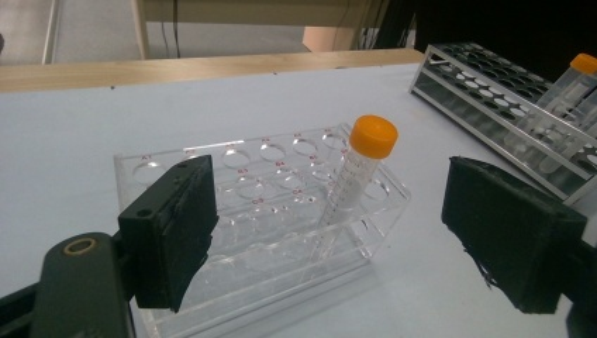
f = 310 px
Determine whether the point at (245, 183) or the point at (485, 138) is closer to the camera.
point at (245, 183)

Which of the two, the point at (276, 218) or the point at (47, 51), is further from the camera?
point at (47, 51)

Pick the nearer of the point at (585, 190) and the point at (128, 44).
point at (585, 190)

How far into the scene is the point at (363, 207), counting from the camera, in cm? Just the number.
17.5

Measure the straight-line distance from the point at (485, 138) to the point at (245, 183). I need it in cm. Just the number.
33.6

Distance, the point at (276, 218) to the point at (128, 44), in cm? Just the number.
212.9

